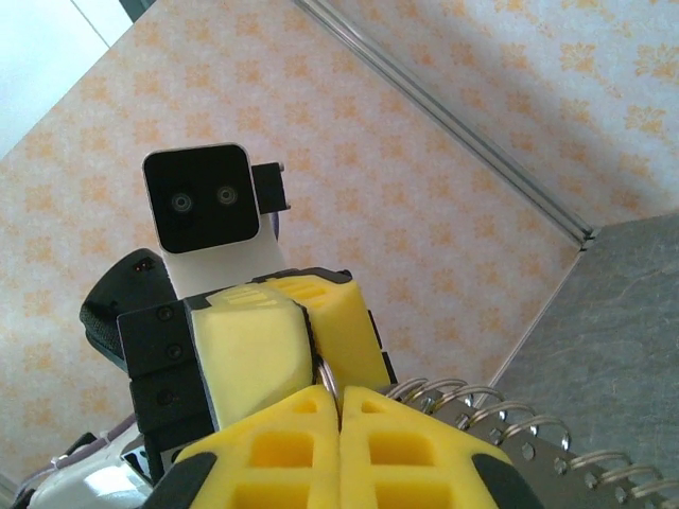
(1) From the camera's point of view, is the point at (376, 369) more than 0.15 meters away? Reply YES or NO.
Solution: NO.
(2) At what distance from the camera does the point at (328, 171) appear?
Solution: 0.812 meters.
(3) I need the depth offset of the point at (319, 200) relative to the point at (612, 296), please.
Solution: 0.181 meters.
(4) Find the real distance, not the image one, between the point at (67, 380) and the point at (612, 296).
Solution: 0.920 meters.
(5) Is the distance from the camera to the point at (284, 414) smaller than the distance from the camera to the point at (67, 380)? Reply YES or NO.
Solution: YES.
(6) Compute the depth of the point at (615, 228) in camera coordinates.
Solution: 0.745 meters.
